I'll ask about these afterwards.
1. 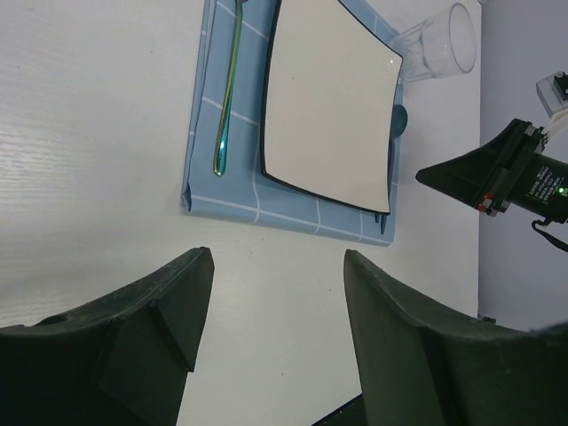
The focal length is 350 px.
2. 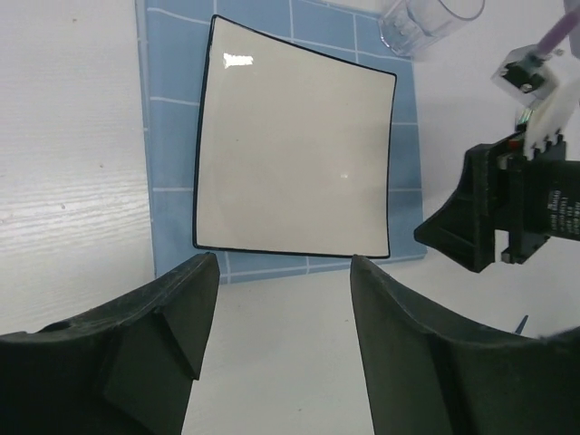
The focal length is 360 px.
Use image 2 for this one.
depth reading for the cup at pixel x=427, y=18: 37.6 centimetres
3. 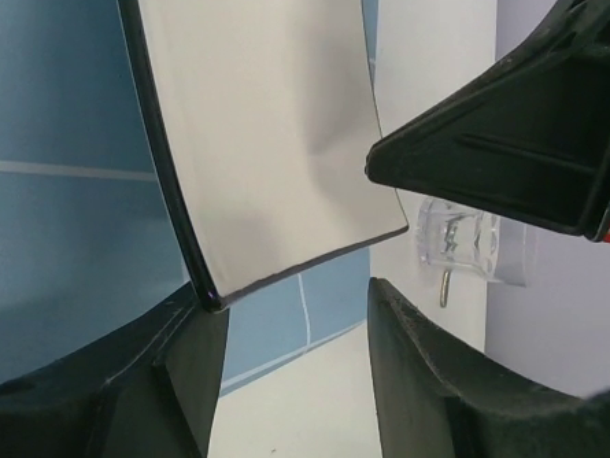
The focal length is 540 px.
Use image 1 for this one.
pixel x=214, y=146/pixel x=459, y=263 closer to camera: pixel x=214, y=146
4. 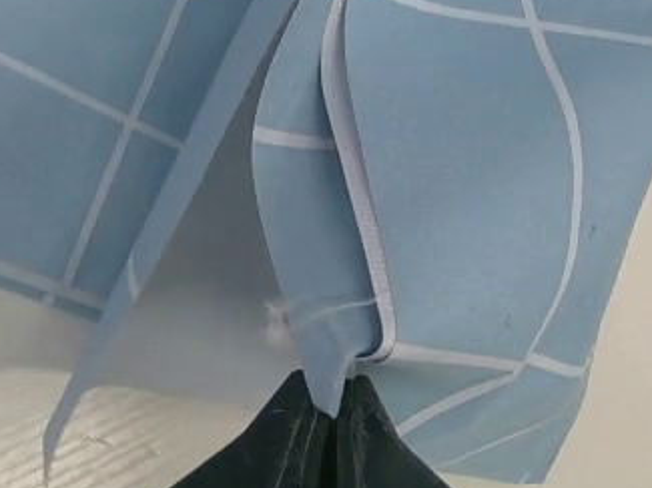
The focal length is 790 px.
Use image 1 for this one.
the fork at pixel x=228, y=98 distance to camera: 28.9 centimetres
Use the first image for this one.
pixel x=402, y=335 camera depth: 7.1 centimetres
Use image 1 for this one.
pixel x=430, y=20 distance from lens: 42.6 centimetres
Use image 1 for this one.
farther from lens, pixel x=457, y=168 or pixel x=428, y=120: pixel x=428, y=120
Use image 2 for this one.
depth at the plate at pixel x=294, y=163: 36.2 centimetres
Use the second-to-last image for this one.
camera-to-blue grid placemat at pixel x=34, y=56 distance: 14.8 centimetres
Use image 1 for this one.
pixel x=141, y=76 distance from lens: 24.2 centimetres
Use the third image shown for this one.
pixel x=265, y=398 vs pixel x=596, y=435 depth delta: 23.2 centimetres
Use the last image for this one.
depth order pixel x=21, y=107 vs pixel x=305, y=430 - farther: pixel x=21, y=107
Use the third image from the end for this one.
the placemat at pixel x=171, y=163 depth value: 32.3 centimetres
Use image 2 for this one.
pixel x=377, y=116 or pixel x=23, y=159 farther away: pixel x=377, y=116
